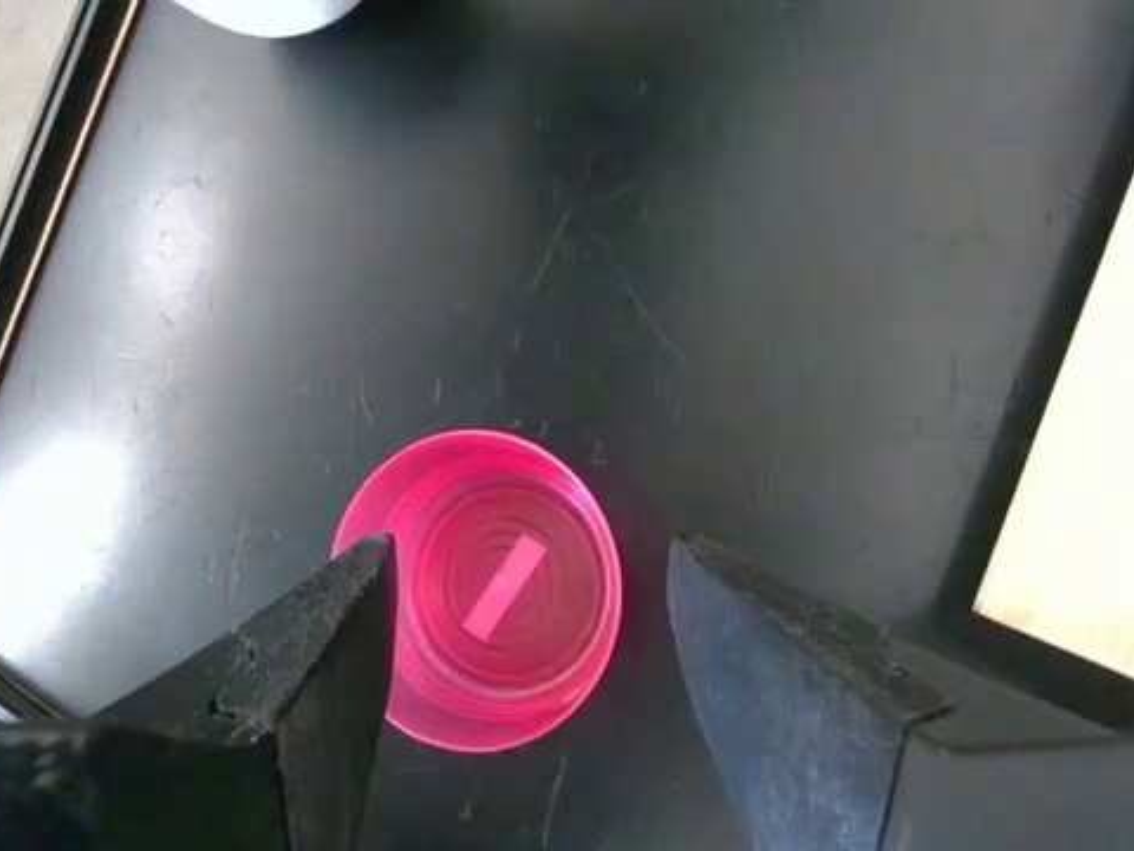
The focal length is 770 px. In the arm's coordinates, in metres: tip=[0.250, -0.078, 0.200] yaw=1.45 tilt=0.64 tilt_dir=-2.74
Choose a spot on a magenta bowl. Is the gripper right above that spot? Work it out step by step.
Magenta bowl: pixel (490, 587)
Spot straight below the gripper: (676, 577)
Gap right in the image ≈ -0.077 m
Gap up in the image ≈ -0.003 m
Image right, in the arm's axes = (cos(yaw), sin(yaw)) = (cos(1.45), sin(1.45)) = (0.121, 0.993)
Image up, in the arm's axes = (-sin(yaw), cos(yaw)) = (-0.993, 0.121)
Move = gap right × image right + gap up × image up = -0.077 × (0.121, 0.993) + (-0.003) × (-0.993, 0.121) = (-0.006, -0.077) m
New position = tip + move = (0.250, -0.078) + (-0.006, -0.077) = (0.244, -0.155) m
Distance to move = √((-0.006)² + (-0.077)²) = 0.077 m
Lined up (within 0.02 m)? 0.077 ≥ 0.02, so no
